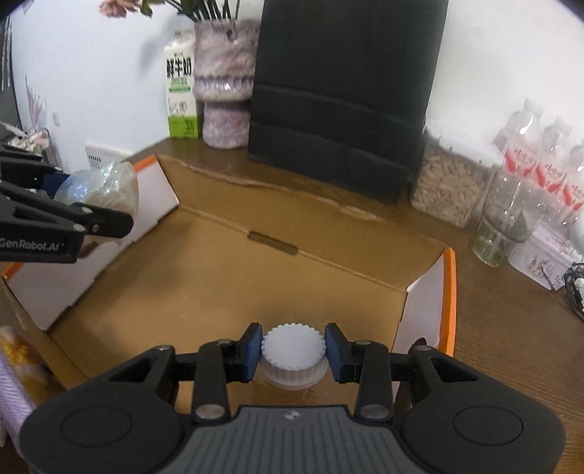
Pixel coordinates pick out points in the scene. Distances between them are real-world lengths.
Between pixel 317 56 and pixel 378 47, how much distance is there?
85 millimetres

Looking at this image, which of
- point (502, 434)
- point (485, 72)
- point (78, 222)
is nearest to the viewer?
point (502, 434)

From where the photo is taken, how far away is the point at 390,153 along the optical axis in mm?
349

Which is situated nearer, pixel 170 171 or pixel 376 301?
pixel 376 301

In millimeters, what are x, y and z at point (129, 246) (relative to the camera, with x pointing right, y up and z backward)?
(-184, -7, -279)

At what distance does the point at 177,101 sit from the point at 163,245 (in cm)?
35.9

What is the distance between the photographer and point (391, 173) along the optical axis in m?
0.36

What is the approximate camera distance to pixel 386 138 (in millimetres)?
341

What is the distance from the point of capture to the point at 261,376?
7.42 inches

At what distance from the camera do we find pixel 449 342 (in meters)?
0.14

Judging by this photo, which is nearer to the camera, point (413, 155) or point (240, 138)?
point (413, 155)

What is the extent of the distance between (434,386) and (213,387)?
0.06 m

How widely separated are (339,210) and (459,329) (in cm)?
16.9

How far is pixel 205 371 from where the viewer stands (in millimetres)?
72

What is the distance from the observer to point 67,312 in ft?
0.67

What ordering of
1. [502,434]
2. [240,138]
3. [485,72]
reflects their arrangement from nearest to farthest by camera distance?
[502,434], [485,72], [240,138]

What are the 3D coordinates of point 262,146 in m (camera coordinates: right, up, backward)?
(-0.047, 0.149, -0.439)

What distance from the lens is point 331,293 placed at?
256mm

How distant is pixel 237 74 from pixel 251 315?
1.221ft

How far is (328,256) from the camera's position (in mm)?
280

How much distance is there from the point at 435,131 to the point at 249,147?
0.960ft

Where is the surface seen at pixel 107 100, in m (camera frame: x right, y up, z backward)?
(-0.639, 0.498, -0.735)
